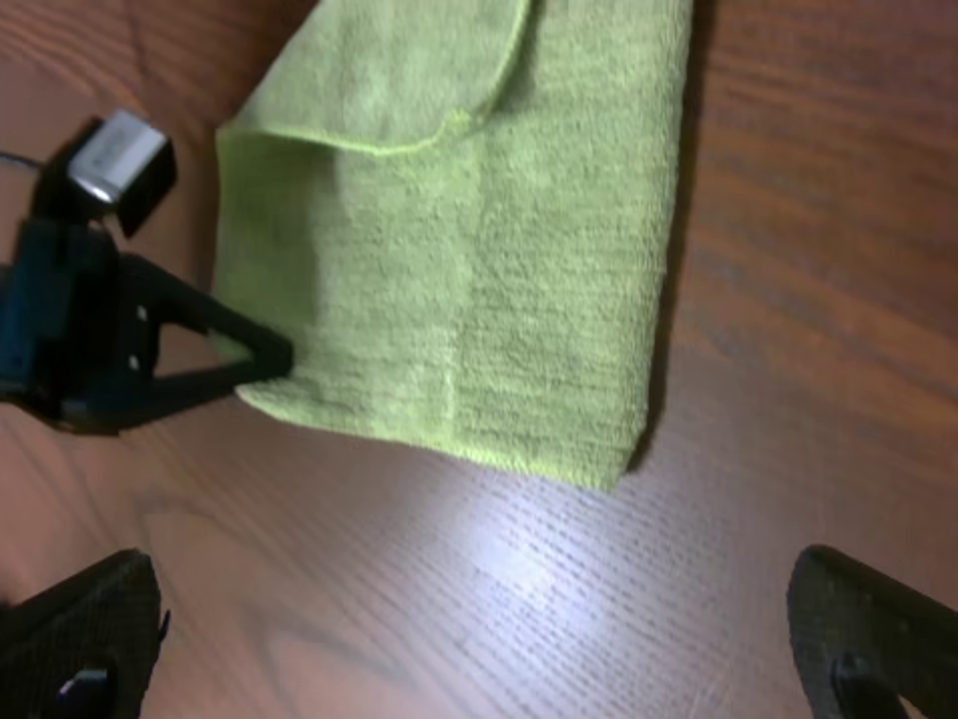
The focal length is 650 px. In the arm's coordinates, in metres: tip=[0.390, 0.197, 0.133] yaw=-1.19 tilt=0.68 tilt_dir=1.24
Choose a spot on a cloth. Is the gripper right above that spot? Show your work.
Cloth: at (446, 143)
Where the gripper would land: (691, 462)
Gap right in the image ~ -0.091 m
Gap up in the image ~ 0.117 m
Image right, in the arm's axes = (cos(yaw), sin(yaw)) = (cos(-1.19), sin(-1.19)) = (0.372, -0.928)
Image up, in the arm's axes = (-sin(yaw), cos(yaw)) = (0.928, 0.372)
Move = gap right * image right + gap up * image up = -0.091 * (0.372, -0.928) + 0.117 * (0.928, 0.372) = (0.075, 0.128) m
New position = tip + move = (0.390, 0.197) + (0.075, 0.128) = (0.465, 0.325) m
Distance to move = sqrt(0.075**2 + 0.128**2) = 0.148 m
Lined up (within 0.02 m)? 0.148 >= 0.02, so no
